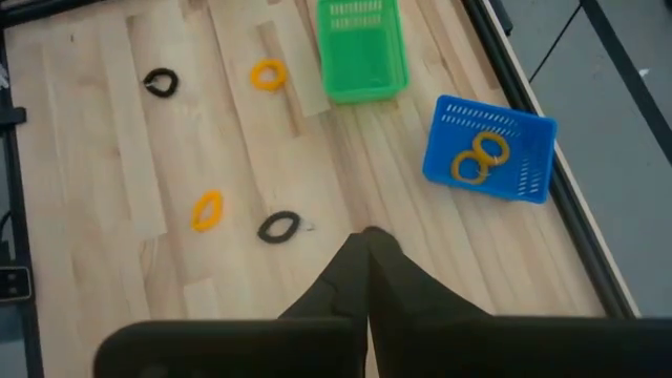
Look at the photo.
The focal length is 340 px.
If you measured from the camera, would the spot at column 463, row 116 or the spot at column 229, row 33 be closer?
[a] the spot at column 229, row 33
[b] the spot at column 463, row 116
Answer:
[b]
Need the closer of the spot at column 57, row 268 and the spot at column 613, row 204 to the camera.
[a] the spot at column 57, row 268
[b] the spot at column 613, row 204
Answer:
[a]
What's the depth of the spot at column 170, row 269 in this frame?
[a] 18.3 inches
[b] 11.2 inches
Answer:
[a]
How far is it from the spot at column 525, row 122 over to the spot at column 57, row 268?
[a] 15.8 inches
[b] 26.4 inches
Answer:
[b]
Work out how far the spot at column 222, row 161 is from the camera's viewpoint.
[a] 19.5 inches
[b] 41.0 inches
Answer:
[a]
